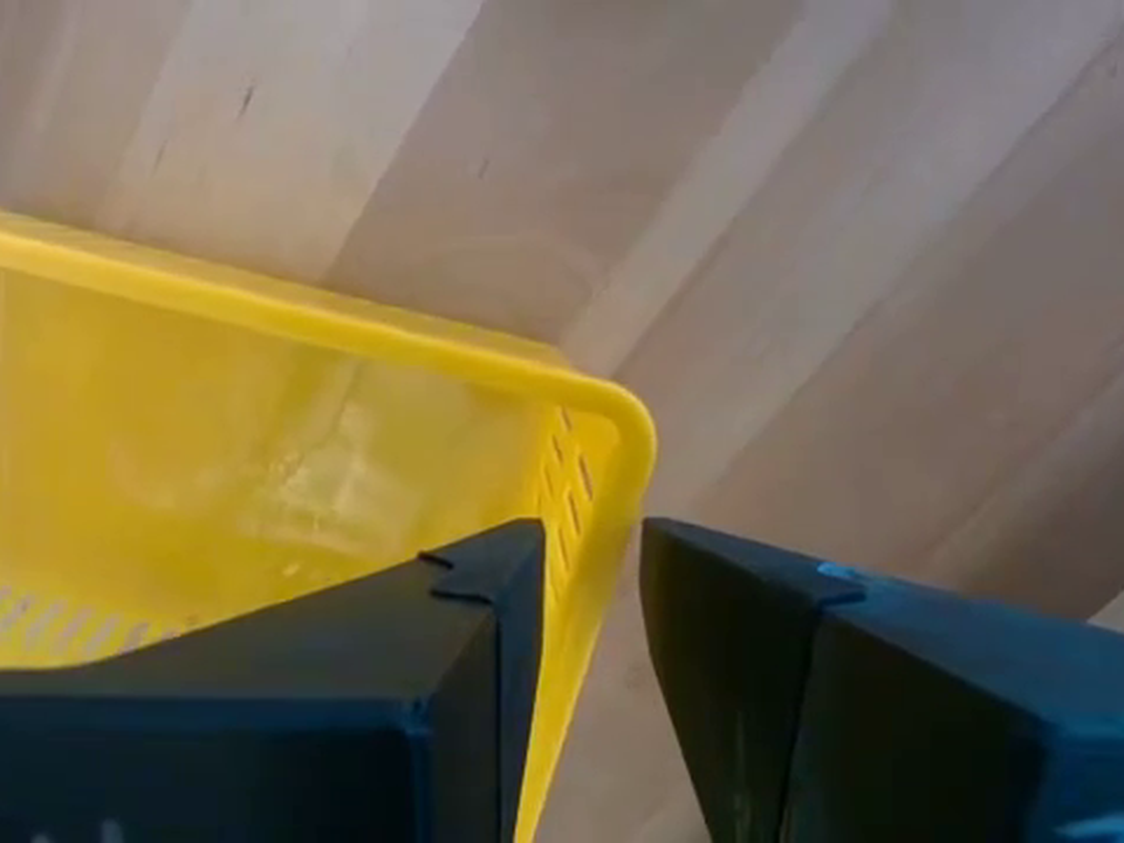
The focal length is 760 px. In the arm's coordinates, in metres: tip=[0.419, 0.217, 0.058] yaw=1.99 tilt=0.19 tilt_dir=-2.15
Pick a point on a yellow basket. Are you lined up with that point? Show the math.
Yellow basket: pixel (113, 436)
Where the gripper would land: (594, 560)
Error right in the image ≈ -0.119 m
Error up in the image ≈ 0.003 m
Image right, in the arm's axes = (cos(yaw), sin(yaw)) = (cos(1.99), sin(1.99)) = (-0.407, 0.913)
Image up, in the arm's axes = (-sin(yaw), cos(yaw)) = (-0.913, -0.407)
Move = error right × image right + error up × image up = -0.119 × (-0.407, 0.913) + 0.003 × (-0.913, -0.407) = (0.046, -0.110) m
Goal = tip + move = (0.419, 0.217) + (0.046, -0.110) = (0.465, 0.107) m
Length of the move = √(0.046² + (-0.110)²) = 0.119 m
Lined up (within 0.02 m)? 0.119 ≥ 0.02, so no
